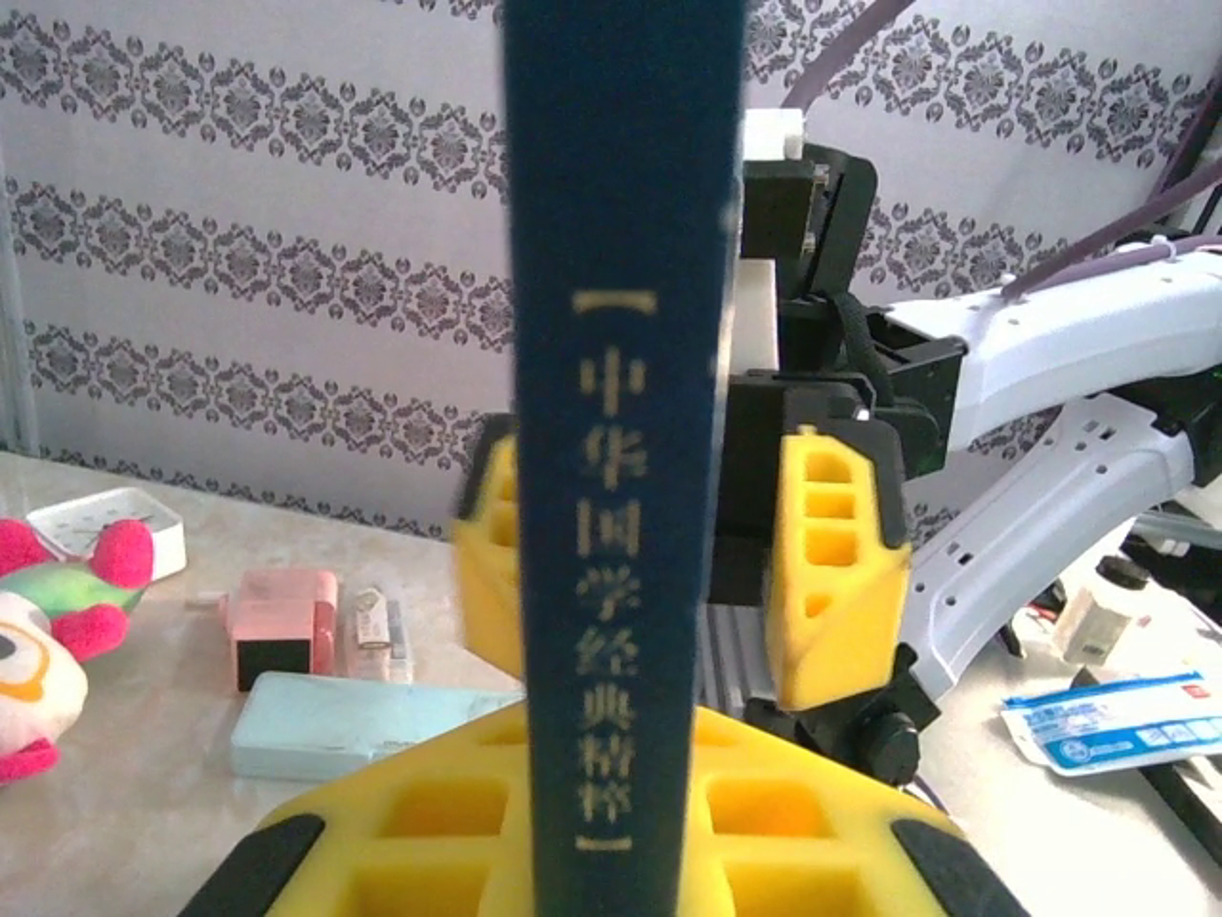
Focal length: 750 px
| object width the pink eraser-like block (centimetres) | 6.6 |
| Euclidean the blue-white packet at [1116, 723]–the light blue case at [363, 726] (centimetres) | 58.2 |
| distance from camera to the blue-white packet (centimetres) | 60.0 |
